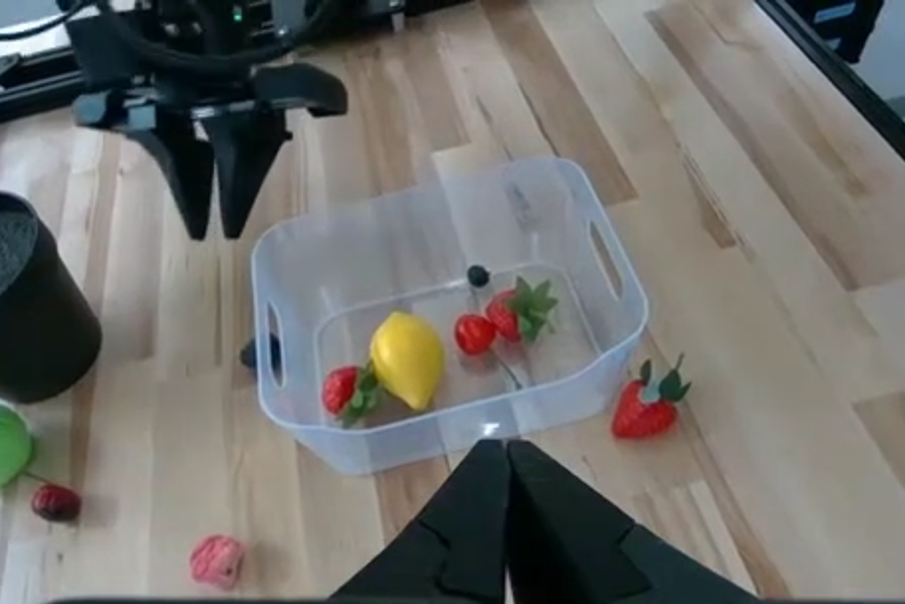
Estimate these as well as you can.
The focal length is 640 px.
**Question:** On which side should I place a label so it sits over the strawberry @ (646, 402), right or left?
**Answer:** right

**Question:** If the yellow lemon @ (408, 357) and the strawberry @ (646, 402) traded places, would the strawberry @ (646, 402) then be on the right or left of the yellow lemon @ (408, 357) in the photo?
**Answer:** left

